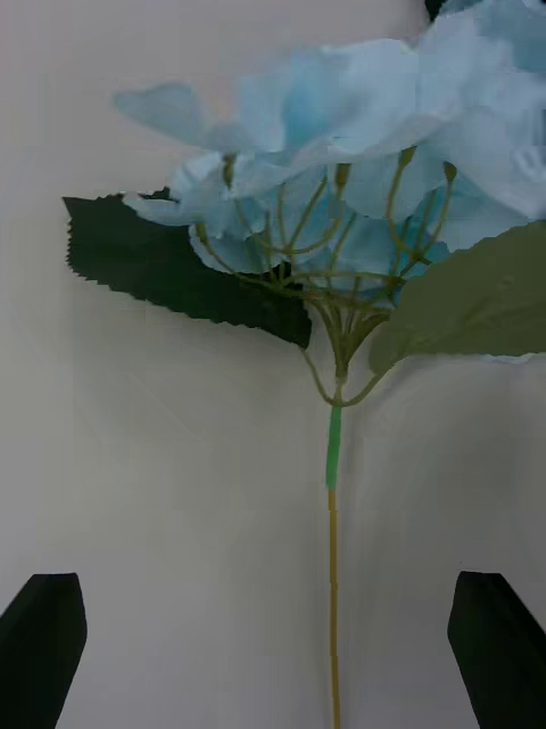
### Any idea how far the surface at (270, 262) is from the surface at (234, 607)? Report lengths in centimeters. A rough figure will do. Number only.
14

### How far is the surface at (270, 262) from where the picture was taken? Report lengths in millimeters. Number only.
171

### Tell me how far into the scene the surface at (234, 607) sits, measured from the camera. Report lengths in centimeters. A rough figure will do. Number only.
19

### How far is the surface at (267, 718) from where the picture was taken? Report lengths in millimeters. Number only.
185

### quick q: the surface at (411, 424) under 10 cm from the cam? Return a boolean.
false

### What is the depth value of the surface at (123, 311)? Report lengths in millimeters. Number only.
195

